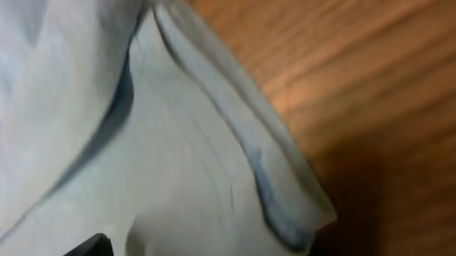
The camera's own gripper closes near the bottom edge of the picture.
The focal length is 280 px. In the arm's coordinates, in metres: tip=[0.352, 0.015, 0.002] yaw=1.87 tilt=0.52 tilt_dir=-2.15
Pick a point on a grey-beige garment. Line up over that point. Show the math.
Grey-beige garment: at (195, 187)
Going straight down, the gripper lands at: (209, 240)
Error right in the picture ≈ -0.006 m
Error up in the picture ≈ 0.020 m
Picture right, in the arm's axes = (cos(yaw), sin(yaw)) = (cos(1.87), sin(1.87)) = (-0.295, 0.956)
Picture up, in the arm's axes = (-sin(yaw), cos(yaw)) = (-0.956, -0.295)
Move = error right × picture right + error up × picture up = -0.006 × (-0.295, 0.956) + 0.020 × (-0.956, -0.295) = (-0.017, -0.012) m
New position = tip + move = (0.352, 0.015) + (-0.017, -0.012) = (0.335, 0.003) m
Length of the move = √((-0.017)² + (-0.012)²) = 0.021 m
Lined up before moving (within 0.02 m)? 0.021 ≥ 0.02, so no
